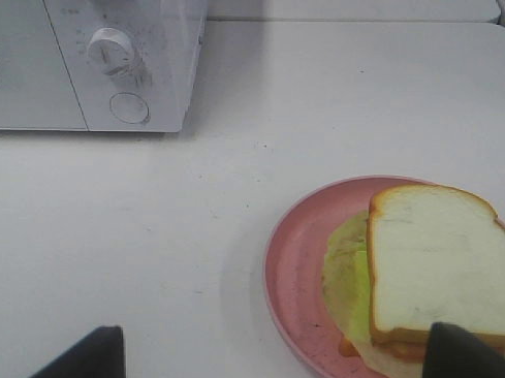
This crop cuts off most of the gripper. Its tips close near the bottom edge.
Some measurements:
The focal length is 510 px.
The arm's lateral step to align the jaws with the round pink plate @ (290, 273) is 1.9 cm to the right.
I need to move sideways to line up with the sandwich @ (440, 269), and the move is 12.4 cm to the right.
The approach-axis offset between the TCP and the round pink plate @ (290, 273) is 28.0 cm.
Along the gripper's pointing direction, the sandwich @ (440, 269) lies ahead of the fingertips by 23.1 cm.
